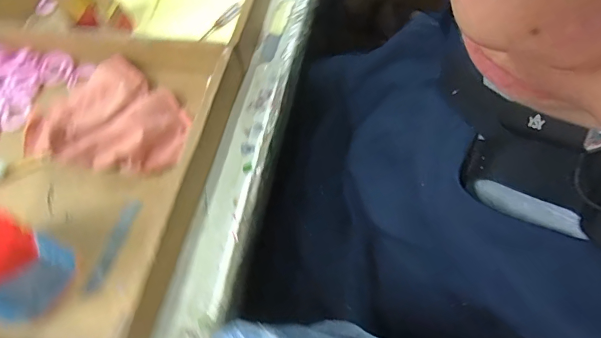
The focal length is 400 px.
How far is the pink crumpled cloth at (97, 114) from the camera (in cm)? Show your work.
Endpoints: (27, 119), (191, 119)
Actual span ≈ 19.1 cm
Span in pixels = 191 - 27 = 164 px
Depth = focal length × actual span / span in pixels = 400 × 19.1 / 164 = 46.6 cm
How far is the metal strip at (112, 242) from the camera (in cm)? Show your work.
Endpoints: (137, 200), (89, 294)
Actual span ≈ 10.5 cm
Span in pixels = √((137 - 89)² + (294 - 200)²) = 106 px
Depth = focal length × actual span / span in pixels = 400 × 10.5 / 106 = 39.6 cm
